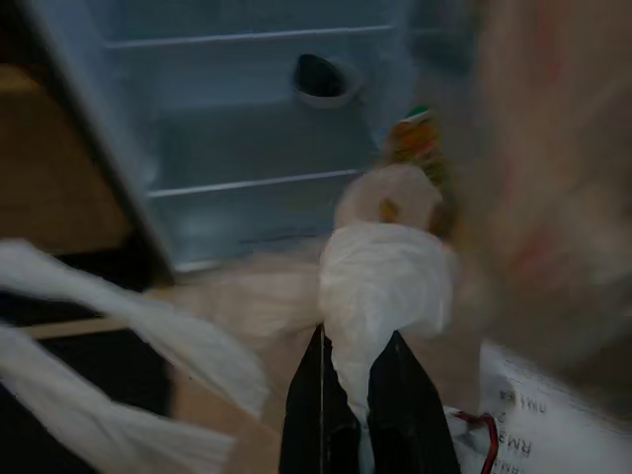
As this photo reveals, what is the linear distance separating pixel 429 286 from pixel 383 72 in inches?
27.44

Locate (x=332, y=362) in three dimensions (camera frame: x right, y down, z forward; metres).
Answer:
(0.003, 0.025, 0.076)

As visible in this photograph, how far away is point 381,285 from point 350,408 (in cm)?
2.5

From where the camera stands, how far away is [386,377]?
72mm

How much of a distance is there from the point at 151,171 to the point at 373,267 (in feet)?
2.228

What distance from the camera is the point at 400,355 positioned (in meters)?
0.075

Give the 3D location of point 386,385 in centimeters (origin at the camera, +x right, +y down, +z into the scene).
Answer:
(1.3, 2.7, 7.1)

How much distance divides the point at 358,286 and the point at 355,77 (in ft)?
2.603

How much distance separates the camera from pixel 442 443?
6.6 cm

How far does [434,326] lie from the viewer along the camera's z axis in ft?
0.282

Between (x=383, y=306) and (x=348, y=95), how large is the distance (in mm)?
783

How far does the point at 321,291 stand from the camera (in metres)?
0.086

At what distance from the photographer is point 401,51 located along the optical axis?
63.9 cm

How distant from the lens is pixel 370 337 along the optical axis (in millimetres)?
76

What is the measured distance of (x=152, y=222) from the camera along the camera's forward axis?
686 millimetres

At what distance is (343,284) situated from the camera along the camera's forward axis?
0.272 ft

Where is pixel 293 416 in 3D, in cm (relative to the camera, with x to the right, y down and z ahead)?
(-0.4, 3.3, 7.1)
